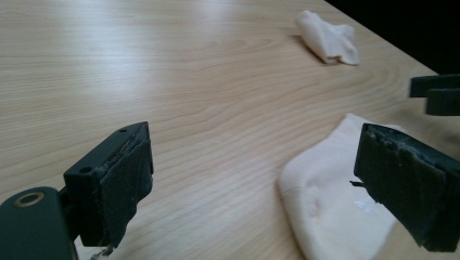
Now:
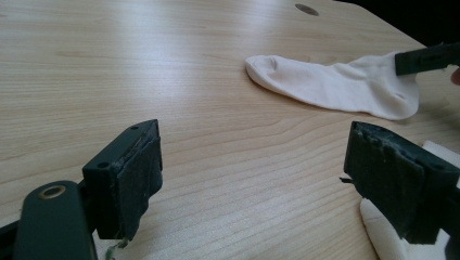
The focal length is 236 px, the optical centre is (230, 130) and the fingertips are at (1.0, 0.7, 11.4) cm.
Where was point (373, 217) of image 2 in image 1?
[287, 189]
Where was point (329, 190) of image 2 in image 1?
[250, 170]
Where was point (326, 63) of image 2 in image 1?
[260, 46]
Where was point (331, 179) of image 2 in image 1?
[254, 159]
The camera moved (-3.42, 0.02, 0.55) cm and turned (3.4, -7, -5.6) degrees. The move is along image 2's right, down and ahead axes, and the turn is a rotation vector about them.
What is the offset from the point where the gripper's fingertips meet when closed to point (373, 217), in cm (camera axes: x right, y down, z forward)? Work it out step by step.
Match in image 1: (287, 189)
Lens distortion: small
Corrected for the turn = (287, 189) rotated by (-3.4, 7, 5.6) degrees = (313, 214)
Shift in x = 313 − 373 = -60 px
Pixels from centre = 313 − 230 = 83 px
Depth = (focal length × move right − pixels from centre × move ahead) / shift = (236 × (-3.42) − 83 × 0.55) / (-60) = (-807.12 − 45.65) / (-60) = -852.77 / (-60) = 14.2 cm
Right of the camera = (x − centre x) × depth / focal length = (373 − 230) × 14.2 / 236 = 8.6 cm
Down from the camera = (y − centre y) × depth / focal length = (217 − 130) × 14.2 / 236 = 5.2 cm
From the fingertips = (right, down, depth) − fingertips = (8.6, 5.2, 14.2) − (1.0, 0.7, 11.4) = (7.6, 4.5, 2.8) cm
Between the fingers? no
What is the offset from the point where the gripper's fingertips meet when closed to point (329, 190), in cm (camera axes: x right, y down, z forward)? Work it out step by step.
Match in image 1: (250, 170)
Lens distortion: small
Corrected for the turn = (250, 170) rotated by (-3.4, 7, 5.6) degrees = (275, 189)
Shift in x = 275 − 329 = -54 px
Pixels from centre = 275 − 230 = 45 px
Depth = (focal length × move right − pixels from centre × move ahead) / shift = (236 × (-3.42) − 45 × 0.55) / (-54) = (-807.12 − 24.75) / (-54) = -831.87 / (-54) = 15.4 cm
Right of the camera = (x − centre x) × depth / focal length = (329 − 230) × 15.4 / 236 = 6.5 cm
Down from the camera = (y − centre y) × depth / focal length = (190 − 130) × 15.4 / 236 = 3.9 cm
From the fingertips = (right, down, depth) − fingertips = (6.5, 3.9, 15.4) − (1.0, 0.7, 11.4) = (5.5, 3.2, 4.0) cm
Between the fingers? no
